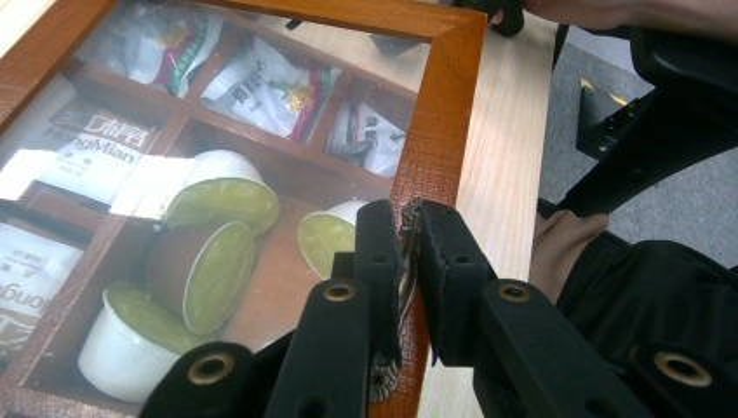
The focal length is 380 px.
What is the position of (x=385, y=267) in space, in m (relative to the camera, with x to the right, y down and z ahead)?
(0.003, 0.012, 0.080)

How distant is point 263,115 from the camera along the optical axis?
180 millimetres

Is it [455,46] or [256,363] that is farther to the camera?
[455,46]

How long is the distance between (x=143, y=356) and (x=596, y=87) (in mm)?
1895

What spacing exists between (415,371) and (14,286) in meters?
0.135

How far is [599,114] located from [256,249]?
1740 millimetres

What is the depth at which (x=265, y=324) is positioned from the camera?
138 millimetres

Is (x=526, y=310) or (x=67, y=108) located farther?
(x=67, y=108)

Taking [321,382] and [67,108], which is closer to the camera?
[321,382]

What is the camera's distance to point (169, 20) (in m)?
0.196

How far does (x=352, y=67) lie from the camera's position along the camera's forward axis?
0.624 ft

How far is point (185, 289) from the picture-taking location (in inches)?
5.51

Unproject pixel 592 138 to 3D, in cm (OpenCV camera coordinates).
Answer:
(86.1, -27.3, 144.8)

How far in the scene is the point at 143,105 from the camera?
0.176m

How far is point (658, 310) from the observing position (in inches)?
12.70

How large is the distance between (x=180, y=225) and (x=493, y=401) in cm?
13.4

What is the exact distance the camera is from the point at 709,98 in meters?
0.304

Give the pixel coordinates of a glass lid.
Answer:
(444, 114)
